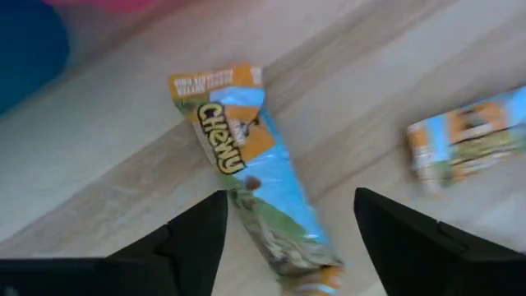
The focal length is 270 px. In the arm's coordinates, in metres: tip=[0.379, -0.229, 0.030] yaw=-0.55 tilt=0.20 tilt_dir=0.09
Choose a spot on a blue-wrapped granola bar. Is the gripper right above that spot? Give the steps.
Blue-wrapped granola bar: at (251, 164)
Going straight down, the gripper lands at: (284, 188)
Gap right in the picture ~ -0.015 m
Gap up in the picture ~ 0.012 m
Picture right, in the arm's axes = (cos(yaw), sin(yaw)) = (cos(-0.55), sin(-0.55)) = (0.853, -0.523)
Picture up, in the arm's axes = (-sin(yaw), cos(yaw)) = (0.523, 0.853)
Move = gap right * picture right + gap up * picture up = -0.015 * (0.853, -0.523) + 0.012 * (0.523, 0.853) = (-0.007, 0.018) m
Target = tip + move = (0.379, -0.229) + (-0.007, 0.018) = (0.372, -0.211) m
Distance to move = sqrt((-0.007)**2 + 0.018**2) = 0.019 m
Lined up (within 0.02 m)? 0.019 < 0.02, so yes
